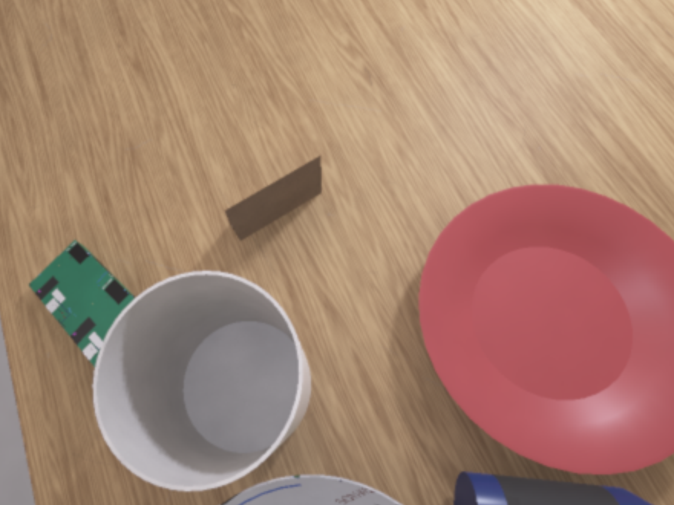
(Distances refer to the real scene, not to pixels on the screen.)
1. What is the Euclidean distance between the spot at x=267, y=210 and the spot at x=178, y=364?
12 centimeters
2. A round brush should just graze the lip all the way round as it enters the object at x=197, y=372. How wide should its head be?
8 centimeters
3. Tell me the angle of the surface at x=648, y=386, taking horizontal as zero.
27°
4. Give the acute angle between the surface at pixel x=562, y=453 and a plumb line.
59°
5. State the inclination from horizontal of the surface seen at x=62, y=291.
15°
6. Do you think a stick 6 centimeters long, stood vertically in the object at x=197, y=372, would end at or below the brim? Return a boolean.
True
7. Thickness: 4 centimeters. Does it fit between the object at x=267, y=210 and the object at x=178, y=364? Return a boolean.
True
